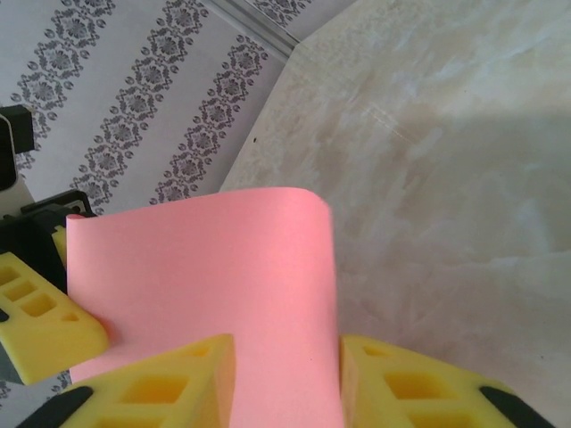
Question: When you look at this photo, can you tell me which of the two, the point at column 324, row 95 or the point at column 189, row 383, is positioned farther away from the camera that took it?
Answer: point at column 324, row 95

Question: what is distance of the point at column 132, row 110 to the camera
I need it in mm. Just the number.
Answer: 621

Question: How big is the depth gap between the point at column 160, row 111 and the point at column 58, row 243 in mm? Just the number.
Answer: 472

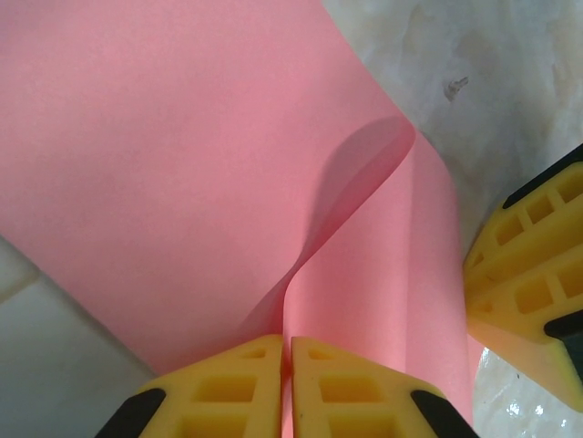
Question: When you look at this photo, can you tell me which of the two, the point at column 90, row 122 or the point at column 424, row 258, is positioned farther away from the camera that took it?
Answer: point at column 424, row 258

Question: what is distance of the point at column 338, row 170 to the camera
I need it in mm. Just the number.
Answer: 105

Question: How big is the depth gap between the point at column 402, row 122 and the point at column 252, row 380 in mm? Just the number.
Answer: 46

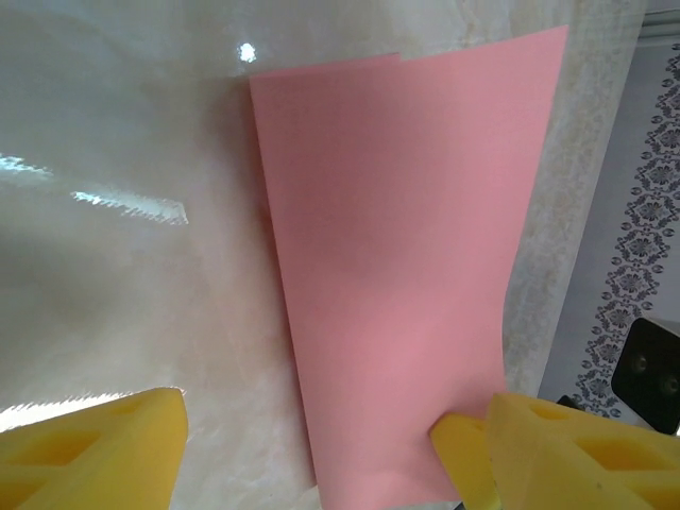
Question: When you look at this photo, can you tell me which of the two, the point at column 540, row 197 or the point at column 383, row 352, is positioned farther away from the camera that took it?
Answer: point at column 540, row 197

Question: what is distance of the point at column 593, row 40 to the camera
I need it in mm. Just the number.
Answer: 427

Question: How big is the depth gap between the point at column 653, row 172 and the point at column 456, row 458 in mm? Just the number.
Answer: 506

